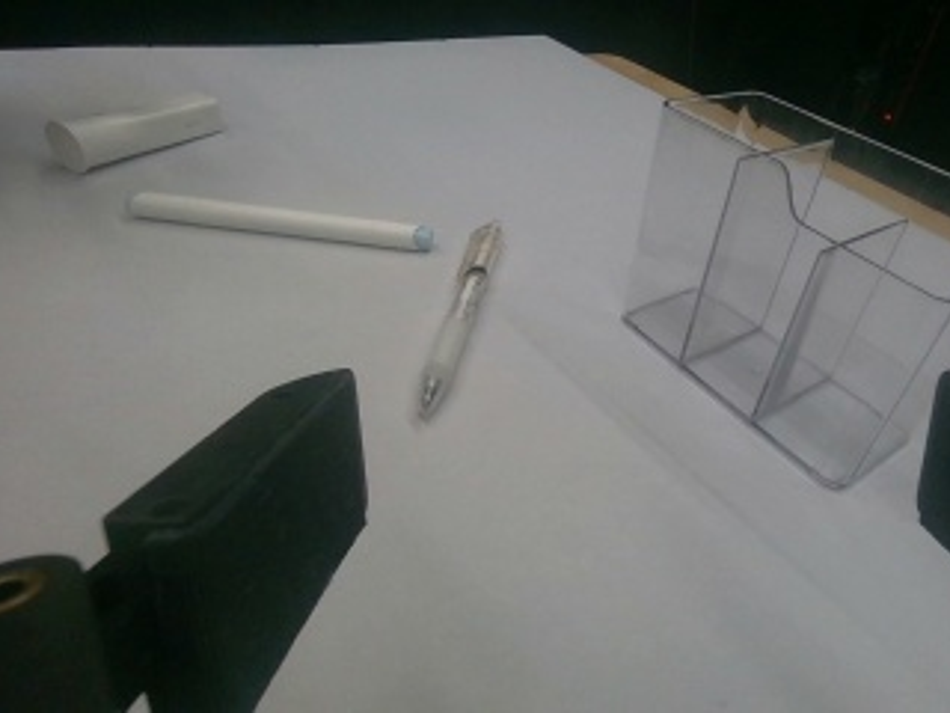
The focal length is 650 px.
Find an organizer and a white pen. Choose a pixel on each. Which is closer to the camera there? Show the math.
Organizer: at (829, 256), depth ~ 20.4 cm
White pen: at (482, 251), depth ~ 32.4 cm
Depths: 20.4 < 32.4
Closer to the camera: organizer
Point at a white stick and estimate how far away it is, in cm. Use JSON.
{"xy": [176, 209], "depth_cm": 31.1}
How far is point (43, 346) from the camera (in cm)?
23.9
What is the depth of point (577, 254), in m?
0.350
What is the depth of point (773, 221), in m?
0.220
